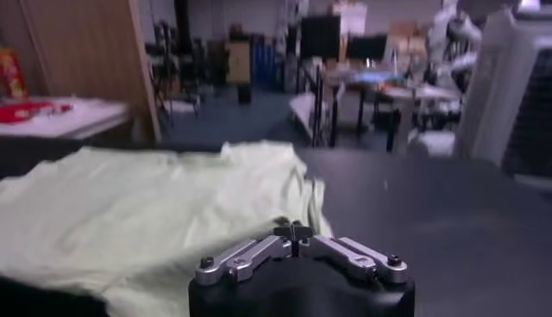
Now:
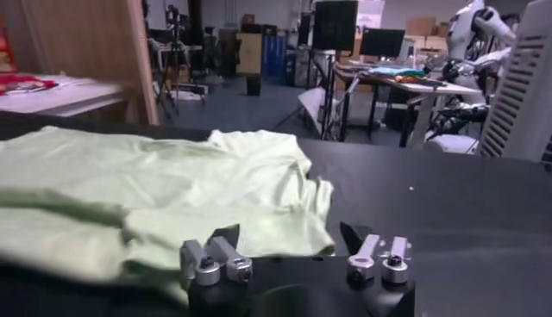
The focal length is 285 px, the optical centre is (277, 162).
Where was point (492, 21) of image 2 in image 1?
[464, 29]
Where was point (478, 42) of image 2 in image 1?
[454, 45]
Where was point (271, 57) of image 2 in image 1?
[259, 64]
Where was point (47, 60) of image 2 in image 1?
[54, 83]
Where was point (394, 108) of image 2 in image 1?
[380, 111]
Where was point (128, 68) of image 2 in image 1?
[130, 87]
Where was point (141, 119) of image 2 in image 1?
[147, 134]
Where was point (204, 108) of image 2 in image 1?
[198, 117]
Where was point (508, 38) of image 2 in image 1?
[478, 42]
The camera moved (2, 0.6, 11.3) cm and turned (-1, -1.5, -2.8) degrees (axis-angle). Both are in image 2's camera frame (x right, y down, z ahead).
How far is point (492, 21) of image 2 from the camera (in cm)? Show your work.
Same point in image 1: (464, 29)
Lens distortion: small
Without the rotation = (464, 29) rotated by (1, 1.5, 2.8) degrees = (483, 30)
Disparity in x = 483 - 492 = -9 px, too small to triangulate
Estimated depth: about 202.6 cm
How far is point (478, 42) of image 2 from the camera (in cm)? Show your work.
Same point in image 1: (454, 45)
Lens distortion: small
Without the rotation = (454, 45) rotated by (1, 1.5, 2.8) degrees = (472, 46)
Disparity in x = 472 - 478 = -6 px, too small to triangulate
Estimated depth: about 222.3 cm
